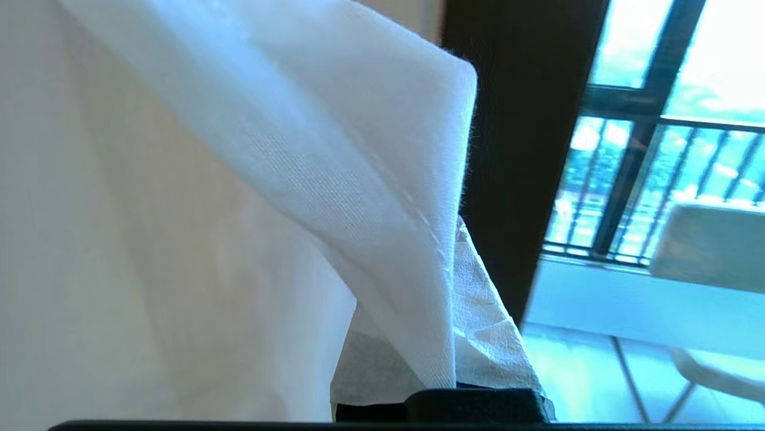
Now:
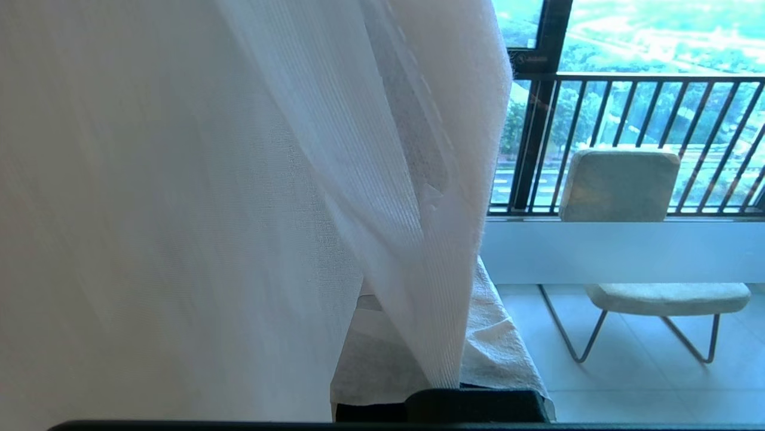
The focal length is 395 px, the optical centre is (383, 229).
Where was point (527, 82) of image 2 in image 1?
[629, 123]
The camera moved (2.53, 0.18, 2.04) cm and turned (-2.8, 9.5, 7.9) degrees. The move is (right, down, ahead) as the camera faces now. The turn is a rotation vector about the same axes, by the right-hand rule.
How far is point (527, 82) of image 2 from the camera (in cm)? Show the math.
Same point in image 1: (629, 123)
Lens distortion: small
With the camera's turn undone = (629, 123) rotated by (2.8, -9.5, -7.9) degrees = (533, 85)
Disparity in x = 533 - 527 = 6 px, too small to triangulate
Depth by eye ≈ 159.6 cm
